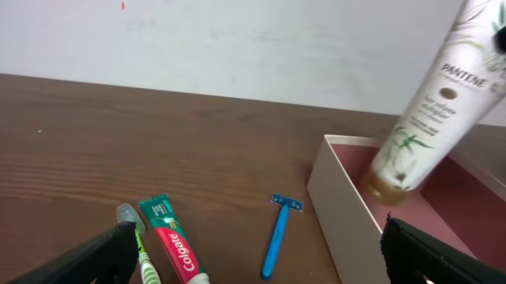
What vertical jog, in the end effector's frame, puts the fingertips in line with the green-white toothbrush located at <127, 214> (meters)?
0.108 down
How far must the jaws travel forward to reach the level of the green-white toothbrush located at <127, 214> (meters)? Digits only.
0.130
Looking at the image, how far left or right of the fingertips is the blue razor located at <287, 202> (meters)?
0.042 right
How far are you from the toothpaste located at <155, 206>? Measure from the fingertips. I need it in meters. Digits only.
0.229
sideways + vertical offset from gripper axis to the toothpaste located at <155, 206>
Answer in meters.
0.113 left / 0.121 down
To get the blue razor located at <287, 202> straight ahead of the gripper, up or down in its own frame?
down
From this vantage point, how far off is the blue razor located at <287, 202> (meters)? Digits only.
0.334
